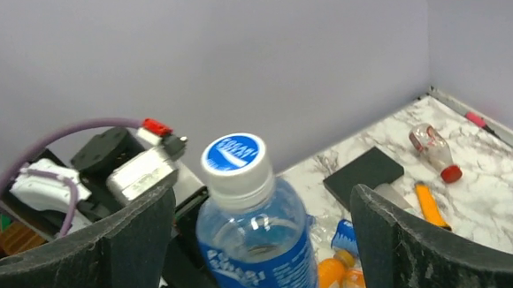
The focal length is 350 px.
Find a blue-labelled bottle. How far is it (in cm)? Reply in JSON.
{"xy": [251, 228], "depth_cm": 15.9}
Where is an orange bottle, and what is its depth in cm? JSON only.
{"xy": [332, 268], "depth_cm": 63.1}
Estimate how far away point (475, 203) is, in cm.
69.3
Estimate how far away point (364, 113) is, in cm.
97.4
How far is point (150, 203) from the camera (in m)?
0.121
